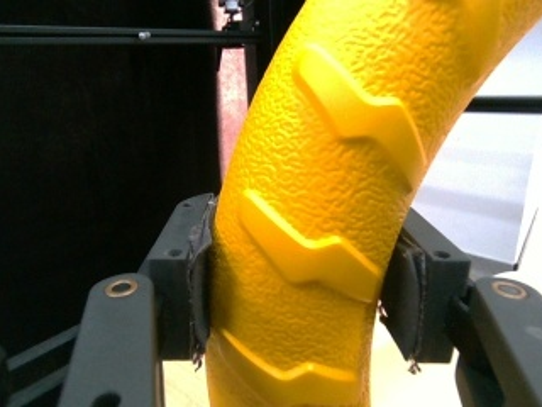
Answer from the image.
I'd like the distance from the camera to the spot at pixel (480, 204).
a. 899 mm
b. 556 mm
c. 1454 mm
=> c.
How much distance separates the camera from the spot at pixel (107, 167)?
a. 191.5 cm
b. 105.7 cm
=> b.
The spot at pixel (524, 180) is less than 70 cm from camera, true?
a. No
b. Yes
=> a.
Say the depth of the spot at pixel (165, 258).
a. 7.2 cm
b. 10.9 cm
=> a.
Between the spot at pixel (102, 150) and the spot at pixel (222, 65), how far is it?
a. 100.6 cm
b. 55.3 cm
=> b.
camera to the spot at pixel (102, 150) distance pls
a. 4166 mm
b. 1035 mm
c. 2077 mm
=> b.
